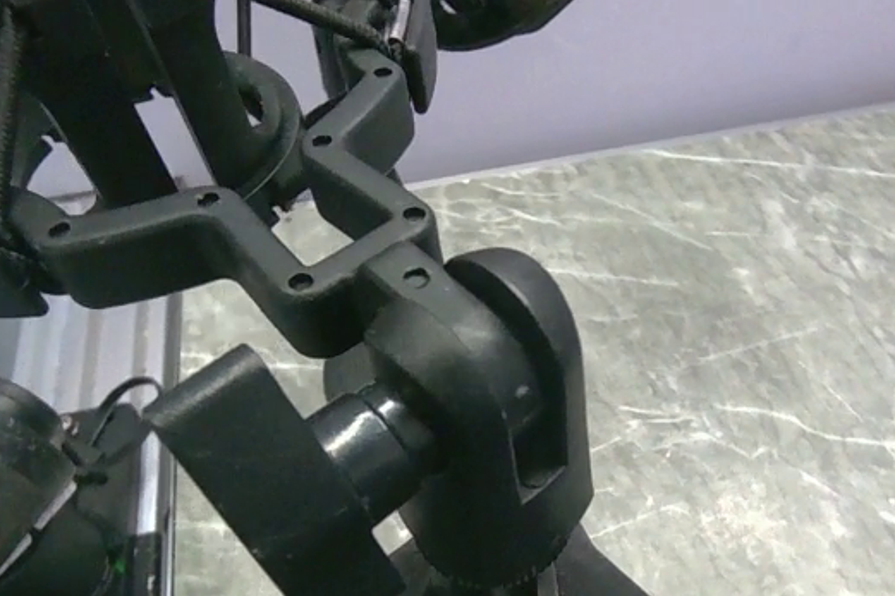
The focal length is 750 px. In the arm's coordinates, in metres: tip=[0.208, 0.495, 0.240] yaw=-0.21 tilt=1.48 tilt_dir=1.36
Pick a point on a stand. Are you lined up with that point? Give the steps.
Stand: pixel (481, 445)
Going straight down, the gripper lands at: (508, 500)
Gap right in the picture ≈ 0.001 m
Gap up in the picture ≈ -0.023 m (measured in the arm's xy plane; from this camera angle, the point appears above the landing spot)
Picture right, in the arm's axes = (cos(yaw), sin(yaw)) = (cos(-0.21), sin(-0.21)) = (0.978, -0.208)
Picture up, in the arm's axes = (-sin(yaw), cos(yaw)) = (0.208, 0.978)
Move = gap right × picture right + gap up × picture up = 0.001 × (0.978, -0.208) + (-0.023) × (0.208, 0.978) = (-0.004, -0.023) m
Goal = tip + move = (0.208, 0.495) + (-0.004, -0.023) = (0.204, 0.472) m
Distance to move = √((-0.004)² + (-0.023)²) = 0.023 m
Lined up (within 0.02 m)? 0.023 ≥ 0.02, so no
